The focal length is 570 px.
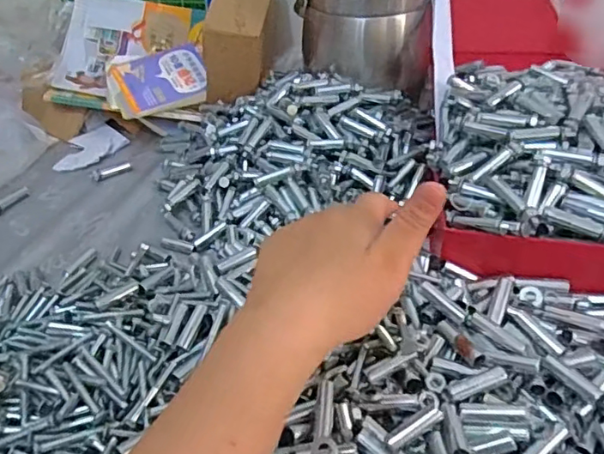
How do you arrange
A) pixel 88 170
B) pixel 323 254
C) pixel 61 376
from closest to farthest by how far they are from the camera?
pixel 323 254 < pixel 61 376 < pixel 88 170

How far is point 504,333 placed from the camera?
0.44 m

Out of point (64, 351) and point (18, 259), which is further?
point (18, 259)

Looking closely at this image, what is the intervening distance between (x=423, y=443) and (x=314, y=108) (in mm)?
397

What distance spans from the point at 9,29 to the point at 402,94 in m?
0.68

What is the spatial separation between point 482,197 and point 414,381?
0.17 m

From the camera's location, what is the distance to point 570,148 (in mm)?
498

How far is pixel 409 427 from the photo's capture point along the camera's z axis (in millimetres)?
377

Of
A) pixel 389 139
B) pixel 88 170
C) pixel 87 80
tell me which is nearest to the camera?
pixel 389 139

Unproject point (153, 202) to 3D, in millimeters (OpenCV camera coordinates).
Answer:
(-172, -29, 642)

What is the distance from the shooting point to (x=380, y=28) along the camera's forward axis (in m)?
0.68

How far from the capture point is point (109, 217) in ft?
2.04

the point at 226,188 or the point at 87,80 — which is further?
the point at 87,80

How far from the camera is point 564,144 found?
0.50 meters

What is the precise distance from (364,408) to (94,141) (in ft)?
1.74

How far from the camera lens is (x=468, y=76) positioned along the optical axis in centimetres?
66.9

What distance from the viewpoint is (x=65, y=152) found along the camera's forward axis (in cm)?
72.6

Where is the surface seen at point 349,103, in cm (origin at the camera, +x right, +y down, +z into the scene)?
(5.4, -14.4, 65.8)

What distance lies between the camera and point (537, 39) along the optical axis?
2.502 ft

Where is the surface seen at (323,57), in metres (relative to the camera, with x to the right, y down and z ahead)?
(0.026, -0.214, 0.707)

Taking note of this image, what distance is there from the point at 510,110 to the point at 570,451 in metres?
0.30

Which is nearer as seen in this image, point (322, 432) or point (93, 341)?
point (322, 432)

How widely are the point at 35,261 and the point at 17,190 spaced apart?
0.14 metres
